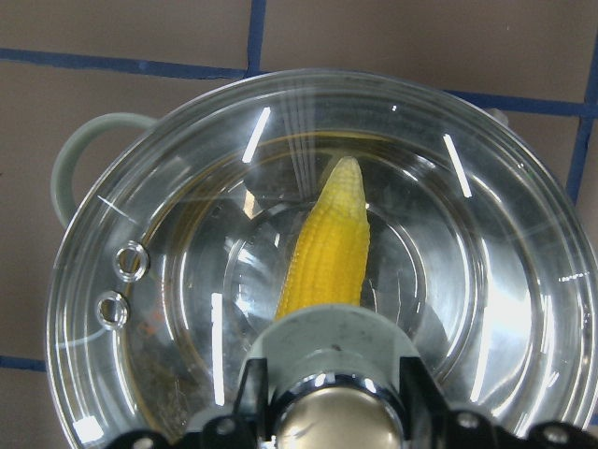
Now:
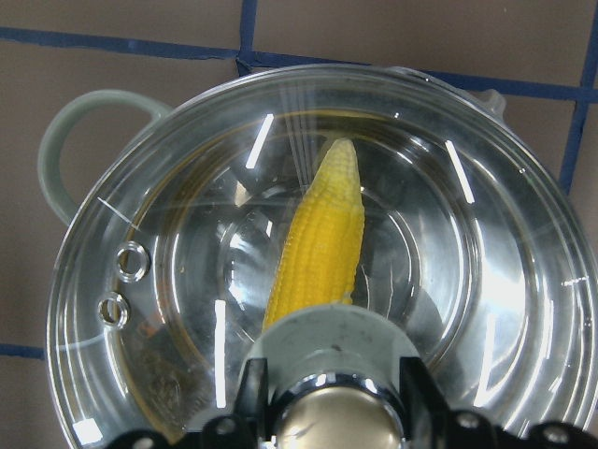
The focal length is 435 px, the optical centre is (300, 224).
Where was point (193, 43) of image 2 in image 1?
[202, 63]
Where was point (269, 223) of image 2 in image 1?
[277, 236]
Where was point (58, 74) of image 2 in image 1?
[71, 94]
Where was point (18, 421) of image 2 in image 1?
[28, 434]
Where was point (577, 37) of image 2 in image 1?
[581, 54]
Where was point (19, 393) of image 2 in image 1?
[29, 406]
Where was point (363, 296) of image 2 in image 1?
hidden
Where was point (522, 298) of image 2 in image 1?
[528, 316]
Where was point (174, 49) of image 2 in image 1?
[183, 69]
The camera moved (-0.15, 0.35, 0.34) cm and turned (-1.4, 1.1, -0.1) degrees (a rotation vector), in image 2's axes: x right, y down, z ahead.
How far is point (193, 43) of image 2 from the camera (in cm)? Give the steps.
In image 1: (202, 63)
Lens distortion: small
Without the rotation = (202, 63) rotated by (1.4, -1.1, 0.1) degrees = (193, 50)
Disparity in y = 50 - 43 = 7 px, too small to triangulate
Depth by eye ~ 30.0 cm
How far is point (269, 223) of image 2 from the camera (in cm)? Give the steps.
In image 1: (277, 236)
Lens distortion: small
Without the rotation = (277, 236) rotated by (1.4, -1.1, 0.1) degrees = (269, 225)
Disparity in y = 225 - 223 = 2 px, too small to triangulate
Depth by eye ~ 27.8 cm
